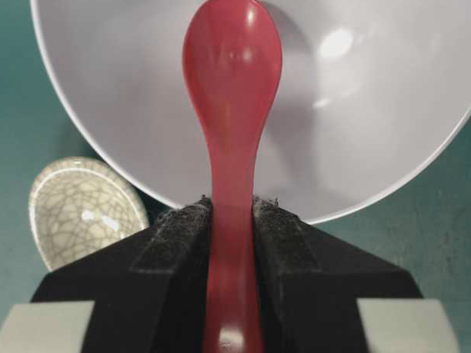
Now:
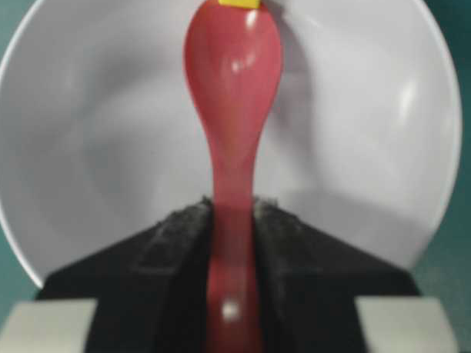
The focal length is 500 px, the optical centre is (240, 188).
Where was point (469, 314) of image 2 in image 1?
out of view
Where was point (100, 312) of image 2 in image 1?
on the gripper
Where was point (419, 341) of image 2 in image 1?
on the gripper
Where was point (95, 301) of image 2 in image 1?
on the gripper
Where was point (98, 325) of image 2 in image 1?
on the gripper
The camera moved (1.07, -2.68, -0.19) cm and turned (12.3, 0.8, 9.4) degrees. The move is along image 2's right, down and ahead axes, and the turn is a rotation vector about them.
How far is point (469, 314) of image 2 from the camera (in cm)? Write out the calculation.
Same point in image 1: out of view, so can't triangulate
Depth ≈ 23.3 cm
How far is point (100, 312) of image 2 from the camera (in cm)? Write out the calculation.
Same point in image 1: it moves with the camera, so can't triangulate
Depth ≈ 7.5 cm
